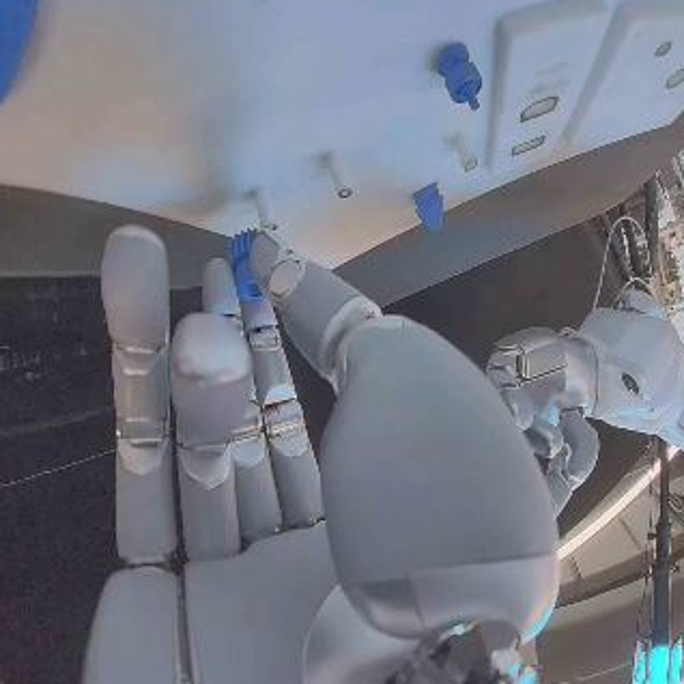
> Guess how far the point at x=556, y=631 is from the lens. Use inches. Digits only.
68.8
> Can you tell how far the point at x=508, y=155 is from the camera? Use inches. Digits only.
6.5
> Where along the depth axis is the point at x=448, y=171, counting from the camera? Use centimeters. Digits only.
18.3
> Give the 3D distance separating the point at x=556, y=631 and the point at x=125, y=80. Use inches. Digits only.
137.3
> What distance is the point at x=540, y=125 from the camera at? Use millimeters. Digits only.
136
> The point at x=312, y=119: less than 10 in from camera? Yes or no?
yes
